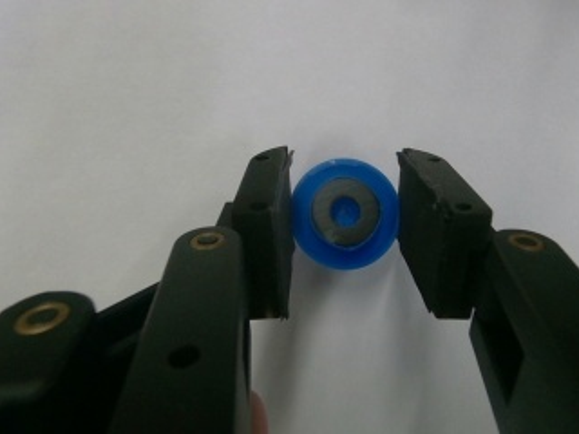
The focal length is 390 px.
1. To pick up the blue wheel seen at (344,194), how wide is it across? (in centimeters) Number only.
3
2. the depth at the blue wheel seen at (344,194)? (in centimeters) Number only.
10
